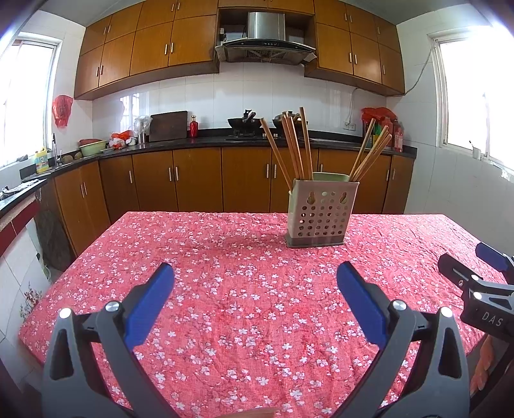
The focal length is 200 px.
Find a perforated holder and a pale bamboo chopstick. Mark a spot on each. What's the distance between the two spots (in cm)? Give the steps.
Perforated holder: pixel (320, 204), depth ≈ 35.6 cm
Pale bamboo chopstick: pixel (307, 142), depth ≈ 29.9 cm
Gap in the image plane ≈ 10.3 cm
Depth gap = 35.6 − 29.9 = 5.7 cm
Straight-line distance = √(gap in the image plane² + depth gap²) = √(10.3² + 5.7²) = 11.8 cm
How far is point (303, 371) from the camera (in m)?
0.159
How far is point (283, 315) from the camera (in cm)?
23.8
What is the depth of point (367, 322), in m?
0.068
